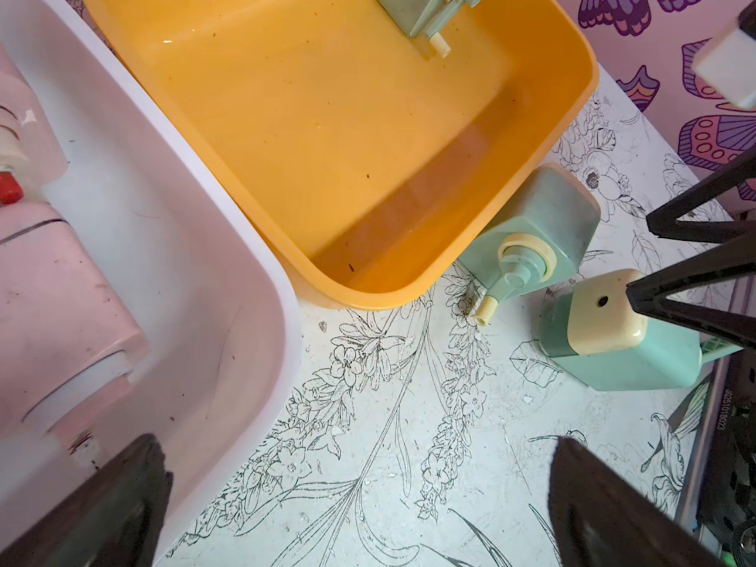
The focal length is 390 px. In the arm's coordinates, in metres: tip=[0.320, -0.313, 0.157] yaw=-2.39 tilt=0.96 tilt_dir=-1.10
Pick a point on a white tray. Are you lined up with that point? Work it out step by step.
White tray: at (235, 249)
Spot straight below the gripper: (263, 444)
Gap right in the image ≈ -0.030 m
Gap up in the image ≈ 0.079 m
Image right, in the arm's axes = (cos(yaw), sin(yaw)) = (cos(-2.39), sin(-2.39)) = (-0.731, -0.683)
Image up, in the arm's axes = (-sin(yaw), cos(yaw)) = (0.683, -0.731)
Move = gap right · image right + gap up · image up = -0.030 · (-0.731, -0.683) + 0.079 · (0.683, -0.731) = (0.076, -0.037) m
New position = tip + move = (0.320, -0.313) + (0.076, -0.037) = (0.396, -0.350) m
Distance to move = √(0.076² + (-0.037)²) = 0.085 m
Lined up (within 0.02 m)? 0.085 ≥ 0.02, so no
